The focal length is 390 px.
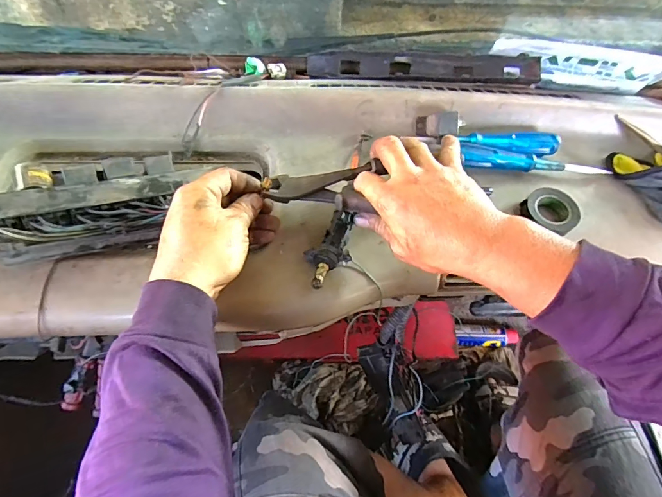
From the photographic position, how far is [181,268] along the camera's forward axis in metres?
0.307

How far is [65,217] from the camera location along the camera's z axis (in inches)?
14.97

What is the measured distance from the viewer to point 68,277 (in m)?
0.375

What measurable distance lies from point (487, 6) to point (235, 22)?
1.147m

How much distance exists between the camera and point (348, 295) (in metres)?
0.394

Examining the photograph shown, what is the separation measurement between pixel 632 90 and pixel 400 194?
1.402ft

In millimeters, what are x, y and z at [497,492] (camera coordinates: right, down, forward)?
(212, 311, 501)

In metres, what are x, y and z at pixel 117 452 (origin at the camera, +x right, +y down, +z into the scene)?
(-0.134, 0.128, 0.246)

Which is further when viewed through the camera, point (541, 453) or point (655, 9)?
point (655, 9)

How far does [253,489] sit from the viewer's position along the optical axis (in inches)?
17.43

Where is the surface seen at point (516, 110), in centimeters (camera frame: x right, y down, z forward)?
(22.3, -16.6, 47.3)

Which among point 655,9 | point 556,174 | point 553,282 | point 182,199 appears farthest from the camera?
point 655,9

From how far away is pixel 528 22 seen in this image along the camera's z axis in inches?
68.32

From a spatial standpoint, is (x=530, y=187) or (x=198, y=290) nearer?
(x=198, y=290)

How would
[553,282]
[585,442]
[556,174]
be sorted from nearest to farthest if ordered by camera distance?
[553,282]
[585,442]
[556,174]

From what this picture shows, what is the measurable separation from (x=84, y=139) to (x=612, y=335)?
0.549 m

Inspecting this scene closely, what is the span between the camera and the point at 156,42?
1.751 feet

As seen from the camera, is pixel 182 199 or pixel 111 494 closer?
pixel 111 494

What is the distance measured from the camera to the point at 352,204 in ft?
1.208

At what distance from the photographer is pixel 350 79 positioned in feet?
1.745

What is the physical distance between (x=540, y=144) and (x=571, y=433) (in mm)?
322

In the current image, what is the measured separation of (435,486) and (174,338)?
0.592 meters

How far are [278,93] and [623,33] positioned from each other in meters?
1.872
